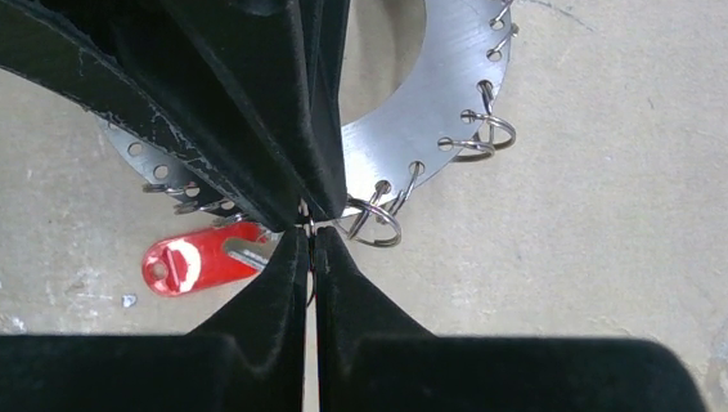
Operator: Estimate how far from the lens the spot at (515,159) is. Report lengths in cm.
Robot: ~23.3 centimetres
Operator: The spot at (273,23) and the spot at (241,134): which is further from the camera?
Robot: the spot at (241,134)
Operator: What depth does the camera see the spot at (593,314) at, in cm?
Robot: ~25.0 centimetres
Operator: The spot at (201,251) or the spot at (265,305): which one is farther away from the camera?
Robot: the spot at (201,251)
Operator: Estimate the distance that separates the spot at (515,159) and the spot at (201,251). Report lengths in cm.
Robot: ~13.1 centimetres
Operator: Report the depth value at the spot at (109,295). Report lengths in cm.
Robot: ~21.1 centimetres
